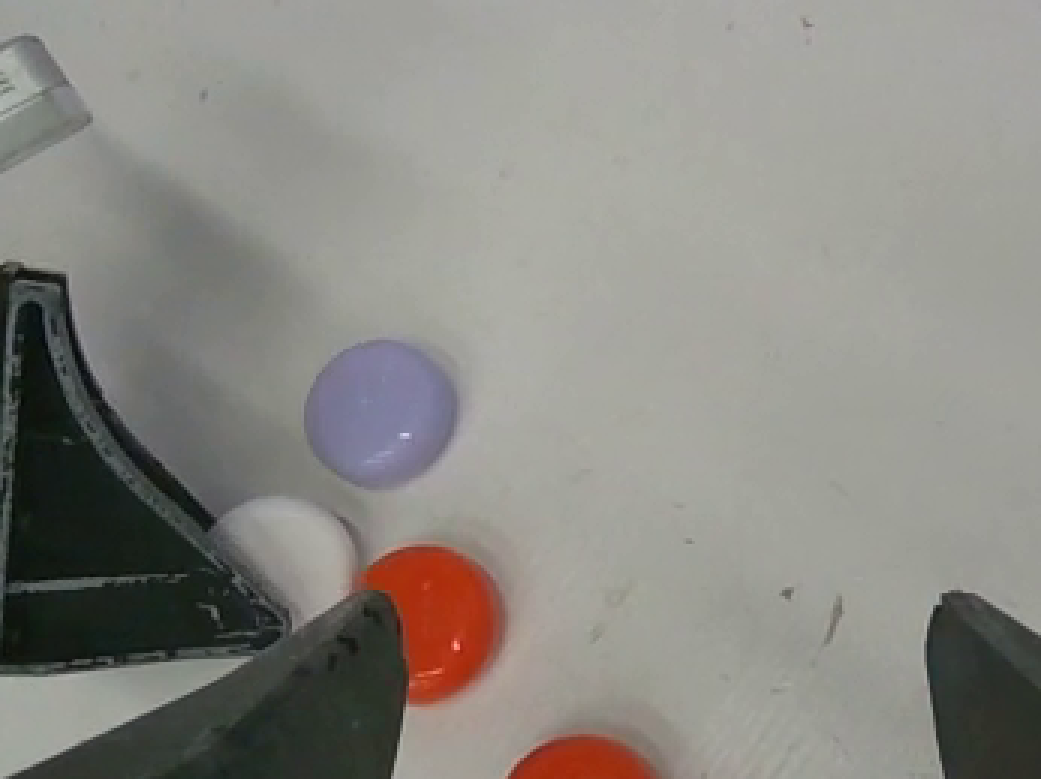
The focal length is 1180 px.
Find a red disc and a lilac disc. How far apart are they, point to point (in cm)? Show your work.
Red disc: pixel (443, 597), depth ≈ 35.5 cm
Lilac disc: pixel (383, 407), depth ≈ 37.9 cm
Difference in the image plane ≈ 6.4 cm
Depth difference = 37.9 - 35.5 = 2.4 cm
Straight-line distance = √(difference in the image plane² + depth difference²) = √(6.4² + 2.4²) = 6.8 cm
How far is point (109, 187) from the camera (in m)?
0.450
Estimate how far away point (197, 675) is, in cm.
38.2
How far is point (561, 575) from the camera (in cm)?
37.2
